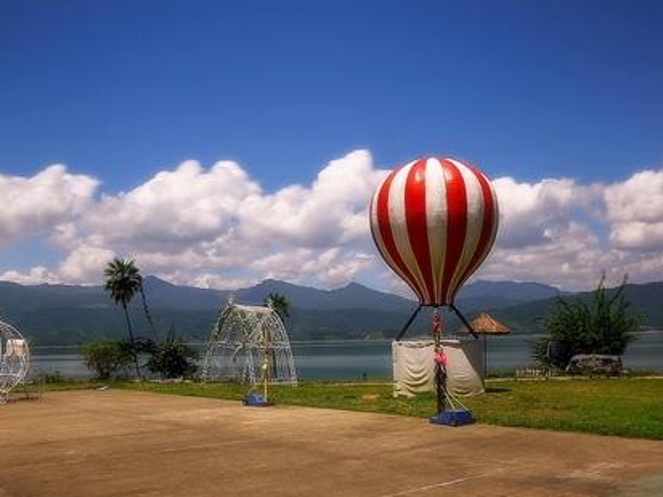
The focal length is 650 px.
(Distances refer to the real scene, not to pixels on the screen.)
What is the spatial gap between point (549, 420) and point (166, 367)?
32.5 m

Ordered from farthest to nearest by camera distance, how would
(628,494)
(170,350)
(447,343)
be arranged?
(170,350), (447,343), (628,494)

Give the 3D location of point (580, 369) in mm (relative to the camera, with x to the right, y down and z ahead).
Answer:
(17607, 8709, 47021)

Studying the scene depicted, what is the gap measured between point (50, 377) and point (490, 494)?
39800 mm

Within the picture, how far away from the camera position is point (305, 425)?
18.9m

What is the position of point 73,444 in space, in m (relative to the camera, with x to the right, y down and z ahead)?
(-6.42, 4.90, 15.90)

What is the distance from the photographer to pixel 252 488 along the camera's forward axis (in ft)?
35.8

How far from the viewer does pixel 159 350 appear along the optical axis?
149ft

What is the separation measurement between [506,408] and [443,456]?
9502 millimetres

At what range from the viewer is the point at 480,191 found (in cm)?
2672

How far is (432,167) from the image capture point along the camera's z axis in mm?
26813

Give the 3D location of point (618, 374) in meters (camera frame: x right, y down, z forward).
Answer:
(18.73, 8.33, 43.38)

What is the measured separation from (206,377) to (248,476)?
96.5ft

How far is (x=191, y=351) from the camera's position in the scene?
4612 centimetres

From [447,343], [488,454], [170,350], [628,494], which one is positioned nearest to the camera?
[628,494]

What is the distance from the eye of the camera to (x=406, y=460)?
13132mm

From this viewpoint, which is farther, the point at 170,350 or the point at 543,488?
the point at 170,350

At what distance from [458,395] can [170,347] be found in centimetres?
2485

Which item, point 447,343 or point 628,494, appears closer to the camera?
point 628,494

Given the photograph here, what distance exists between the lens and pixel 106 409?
80.9 ft

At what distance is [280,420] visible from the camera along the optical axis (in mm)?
20167

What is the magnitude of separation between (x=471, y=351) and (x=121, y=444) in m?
15.4

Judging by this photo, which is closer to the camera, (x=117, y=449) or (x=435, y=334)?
(x=117, y=449)
